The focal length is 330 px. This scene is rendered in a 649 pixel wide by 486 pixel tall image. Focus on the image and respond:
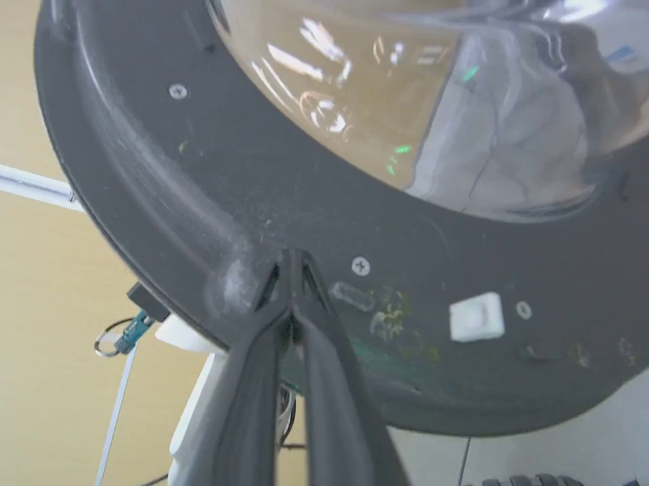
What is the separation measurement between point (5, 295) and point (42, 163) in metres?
0.391

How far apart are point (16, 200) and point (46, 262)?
0.192 metres

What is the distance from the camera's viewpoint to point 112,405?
899mm

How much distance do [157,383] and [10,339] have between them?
43.5 centimetres

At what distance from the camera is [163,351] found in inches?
35.93

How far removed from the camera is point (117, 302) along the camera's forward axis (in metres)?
0.892

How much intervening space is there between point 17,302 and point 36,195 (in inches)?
12.16

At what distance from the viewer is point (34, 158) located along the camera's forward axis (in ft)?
2.711

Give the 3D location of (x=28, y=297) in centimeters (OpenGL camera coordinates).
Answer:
(-83.6, -15.6, -83.6)

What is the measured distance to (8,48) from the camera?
0.794 meters

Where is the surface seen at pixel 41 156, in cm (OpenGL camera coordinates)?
(-79.2, 24.3, -83.0)

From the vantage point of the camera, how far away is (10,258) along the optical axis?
82.2cm

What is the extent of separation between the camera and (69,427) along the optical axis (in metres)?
0.872

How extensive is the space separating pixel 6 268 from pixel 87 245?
23.4 cm

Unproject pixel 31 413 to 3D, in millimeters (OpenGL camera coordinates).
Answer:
(-844, -497, -846)

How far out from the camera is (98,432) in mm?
892

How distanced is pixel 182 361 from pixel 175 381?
2.61 inches

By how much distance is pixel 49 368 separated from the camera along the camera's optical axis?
85.5 cm
